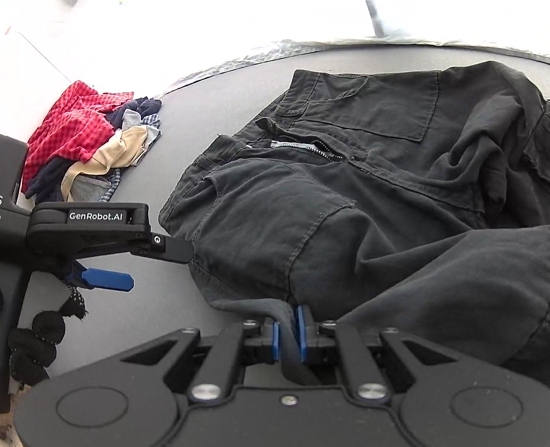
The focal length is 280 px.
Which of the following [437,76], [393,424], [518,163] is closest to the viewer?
[393,424]

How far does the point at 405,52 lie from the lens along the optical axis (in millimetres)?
363

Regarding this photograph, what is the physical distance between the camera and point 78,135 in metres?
0.48

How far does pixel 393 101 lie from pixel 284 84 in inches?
8.33

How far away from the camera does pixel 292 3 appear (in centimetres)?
40.6

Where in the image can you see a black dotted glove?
(39,337)

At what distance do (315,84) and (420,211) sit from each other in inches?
9.95

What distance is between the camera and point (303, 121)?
327 mm

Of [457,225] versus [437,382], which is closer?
[437,382]

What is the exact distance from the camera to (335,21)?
1.340ft

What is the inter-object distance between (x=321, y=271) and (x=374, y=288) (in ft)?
0.10

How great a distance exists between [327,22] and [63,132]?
1.930 ft

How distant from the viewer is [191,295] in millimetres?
292

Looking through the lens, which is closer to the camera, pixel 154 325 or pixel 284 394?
pixel 284 394

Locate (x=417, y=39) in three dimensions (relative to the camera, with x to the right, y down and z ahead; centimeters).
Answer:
(22.6, -30.8, 35.5)

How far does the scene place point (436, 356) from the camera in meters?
0.07

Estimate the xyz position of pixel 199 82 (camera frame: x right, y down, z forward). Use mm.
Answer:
(-193, -354, 642)

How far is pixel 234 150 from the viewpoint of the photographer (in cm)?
28.4
